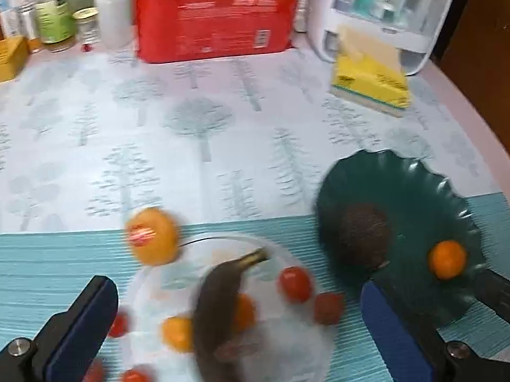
(1) Would the NumPy slice img[:, img.shape[1] // 2:] include the part of the yellow tissue box at (370, 80)?
Solution: Yes.
(2) By the rule that equal-sized things look smaller with distance, which of two equal-sized objects at these positions would seem smallest, the red jar pack or the orange at (153, 235)?
Solution: The red jar pack.
(3) If a depth map placed the red jar pack at the distance where the lychee really is, would the mapped distance for the red jar pack be too low or too high?
Solution: Too low.
(4) If this image loads line by line from the top down, which of the blackened banana or the orange at (153, 235) appears on screen first?
Solution: The orange.
(5) To pan the camera from the cherry tomato at (293, 282) toward the small tangerine at (447, 258), which way should it not turn, left or right?
Solution: Left.
(6) If the dark avocado is struck on the side facing away from the blackened banana, which way does it get knocked from the camera's view, left or right?
Solution: Left.
